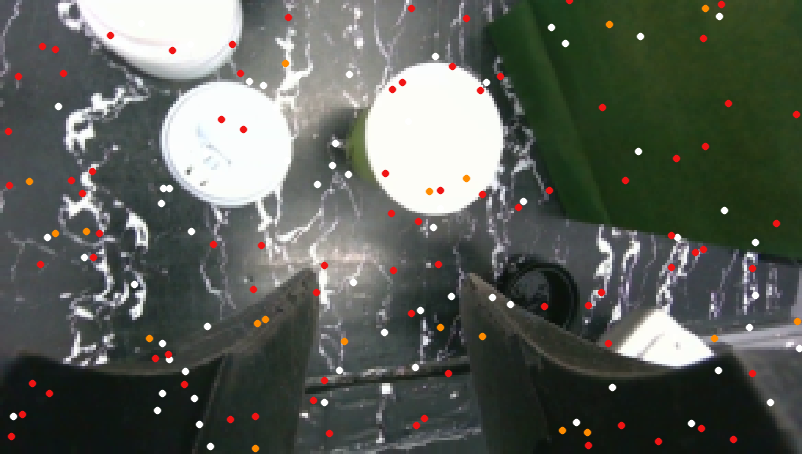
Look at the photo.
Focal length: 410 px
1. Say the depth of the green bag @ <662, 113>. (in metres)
About 0.258 m
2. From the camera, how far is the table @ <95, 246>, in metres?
About 0.284 m
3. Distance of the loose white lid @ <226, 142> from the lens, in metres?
About 0.289 m
